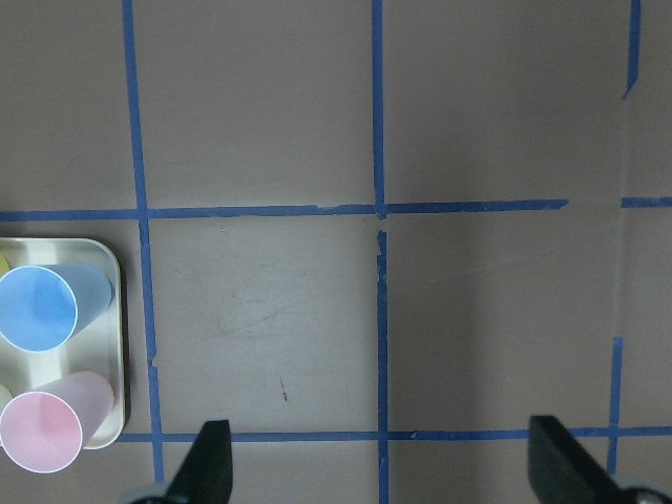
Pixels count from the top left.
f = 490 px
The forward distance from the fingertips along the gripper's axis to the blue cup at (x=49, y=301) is 12 inches.
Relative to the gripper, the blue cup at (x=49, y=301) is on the left.
